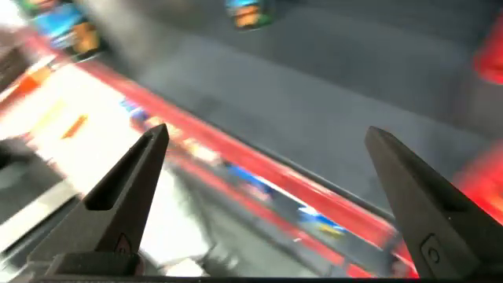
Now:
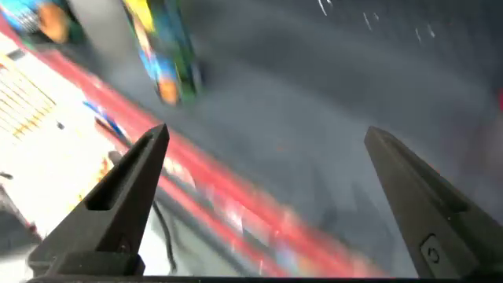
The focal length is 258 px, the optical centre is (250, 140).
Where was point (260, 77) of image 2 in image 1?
[270, 62]
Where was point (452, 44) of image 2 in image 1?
out of view
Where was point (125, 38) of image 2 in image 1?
[149, 42]
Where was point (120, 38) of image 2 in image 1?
[145, 43]
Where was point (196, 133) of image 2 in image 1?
[221, 118]
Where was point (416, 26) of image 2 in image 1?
out of view
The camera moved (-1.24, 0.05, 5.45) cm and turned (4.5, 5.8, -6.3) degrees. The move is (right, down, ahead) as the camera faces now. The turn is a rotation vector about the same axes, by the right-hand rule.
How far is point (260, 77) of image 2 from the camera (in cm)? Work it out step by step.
In image 1: (270, 62)
Lens distortion: small
Corrected for the turn = (270, 62) rotated by (-4.5, -5.8, 6.3) degrees = (251, 85)
Parallax in x = 251 - 260 = -9 px, too small to triangulate
Estimated depth ≈ 36.4 cm
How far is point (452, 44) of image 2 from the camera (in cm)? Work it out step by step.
In image 1: out of view, so can't triangulate
Estimated depth ≈ 38.0 cm
